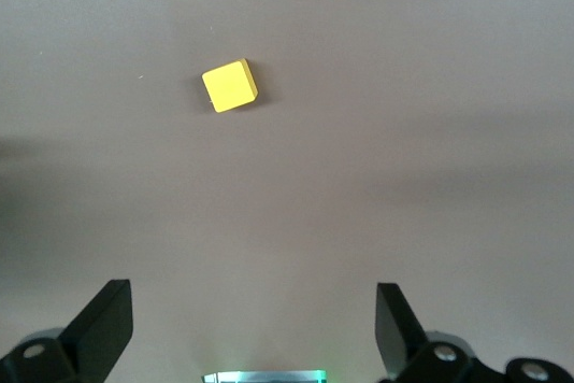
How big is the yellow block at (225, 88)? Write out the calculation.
Actual span ≈ 5.7 cm
Endpoints: (208, 94), (254, 78)
Span in pixels = √((254 − 208)² + (94 − 78)²) = 49 px
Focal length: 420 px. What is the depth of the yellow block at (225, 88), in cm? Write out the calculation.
Depth = focal length × actual span / span in pixels = 420 × 5.7 / 49 = 48.9 cm
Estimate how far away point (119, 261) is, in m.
0.61
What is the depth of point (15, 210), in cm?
59.3
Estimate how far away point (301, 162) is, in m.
0.56
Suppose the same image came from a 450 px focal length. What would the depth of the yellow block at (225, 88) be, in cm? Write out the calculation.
Depth = focal length × actual span / span in pixels = 450 × 5.7 / 49 = 52.3 cm
